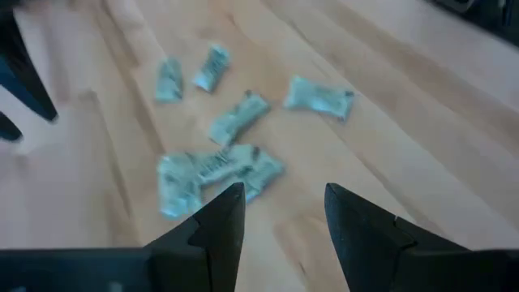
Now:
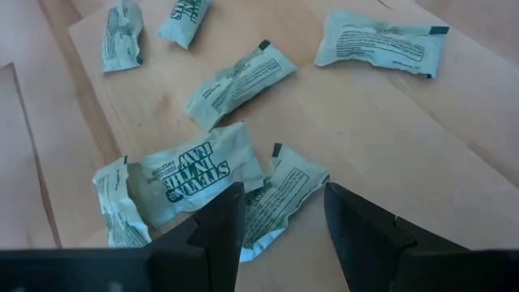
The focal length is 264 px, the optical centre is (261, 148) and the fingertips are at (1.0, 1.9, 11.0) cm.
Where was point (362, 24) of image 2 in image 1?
[310, 86]
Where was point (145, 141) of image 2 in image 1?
[180, 147]
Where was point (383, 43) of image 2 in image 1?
[319, 98]
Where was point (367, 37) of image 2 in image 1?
[311, 94]
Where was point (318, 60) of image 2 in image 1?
[284, 104]
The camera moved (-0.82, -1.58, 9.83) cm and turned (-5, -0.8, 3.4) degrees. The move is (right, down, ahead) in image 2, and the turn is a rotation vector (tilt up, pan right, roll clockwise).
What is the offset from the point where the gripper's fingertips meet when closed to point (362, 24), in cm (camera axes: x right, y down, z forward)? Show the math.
In image 1: (310, 86)
Lens distortion: small
With the camera's turn undone = (310, 86) rotated by (5, 0.8, -3.4) degrees = (311, 58)
Shift in x = 311 - 362 = -51 px
Pixels from centre = 311 - 261 = 50 px
Depth = (focal length · move right - pixels from centre · move ahead) / shift = (264 · (-0.82) - 50 · 9.83) / (-51) = (-216.48 - 491.5) / (-51) = -707.98 / (-51) = 13.9 cm
Right of the camera = (x - centre x) · depth / focal length = (362 - 261) · 13.9 / 264 = 5.3 cm
Down from the camera = (y - centre y) · depth / focal length = (24 - 148) · 13.9 / 264 = -6.5 cm
Offset = (right, down, depth) - fingertips = (5.3, -6.5, 13.9) - (1.0, 1.9, 11.0) = (4.3, -8.4, 2.9) cm
If I closed now, would that point be between the fingertips? no
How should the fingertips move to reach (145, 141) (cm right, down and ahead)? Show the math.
In image 1: (180, 147)
Lens distortion: small
With the camera's turn undone = (180, 147) rotated by (5, 0.8, -3.4) degrees = (183, 129)
Shift in x = 183 - 145 = 38 px
Pixels from centre = 183 - 261 = -78 px
Depth = (focal length · move right - pixels from centre · move ahead) / shift = (264 · (-0.82) - (-78) · 9.83) / 38 = (-216.48 - (-766.74)) / 38 = 550.26 / 38 = 14.5 cm
Right of the camera = (x - centre x) · depth / focal length = (145 - 261) · 14.5 / 264 = -6.4 cm
Down from the camera = (y - centre y) · depth / focal length = (141 - 148) · 14.5 / 264 = -0.4 cm
Offset = (right, down, depth) - fingertips = (-6.4, -0.4, 14.5) - (1.0, 1.9, 11.0) = (-7.4, -2.3, 3.5) cm
If I closed now, would that point be between the fingertips? no
